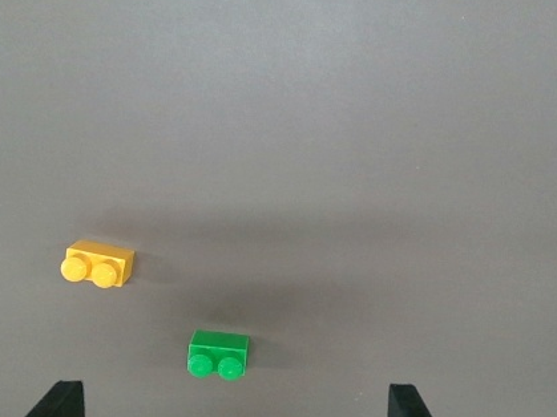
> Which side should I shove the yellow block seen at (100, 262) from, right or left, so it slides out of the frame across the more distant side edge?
left
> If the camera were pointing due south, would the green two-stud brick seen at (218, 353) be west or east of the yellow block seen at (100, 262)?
west
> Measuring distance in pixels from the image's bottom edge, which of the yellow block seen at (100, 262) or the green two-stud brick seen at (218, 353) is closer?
the green two-stud brick
